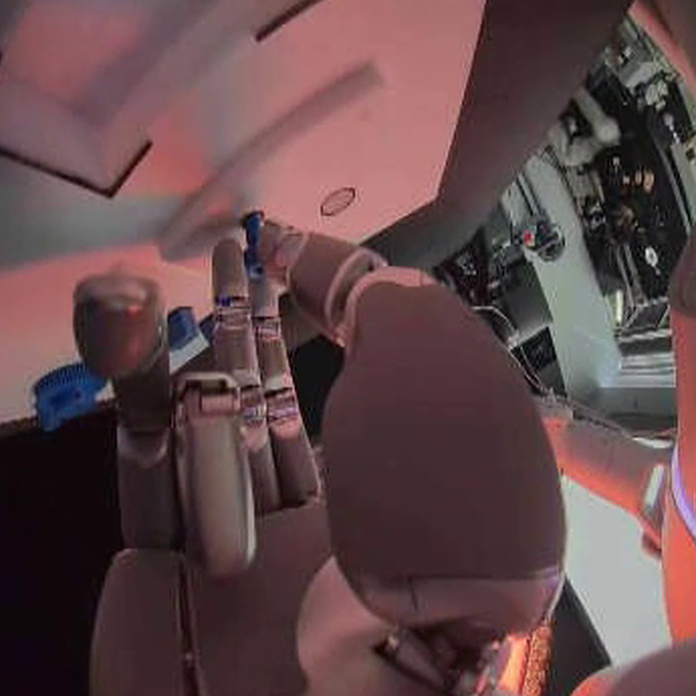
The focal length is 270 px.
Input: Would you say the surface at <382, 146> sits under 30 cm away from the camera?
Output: yes
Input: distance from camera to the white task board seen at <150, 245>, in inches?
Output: 3.8
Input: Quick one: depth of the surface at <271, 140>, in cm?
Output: 8.7
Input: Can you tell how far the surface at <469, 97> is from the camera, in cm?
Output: 11.6
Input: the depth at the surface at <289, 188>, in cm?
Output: 11.4
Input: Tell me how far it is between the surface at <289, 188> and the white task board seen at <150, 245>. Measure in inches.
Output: 2.6
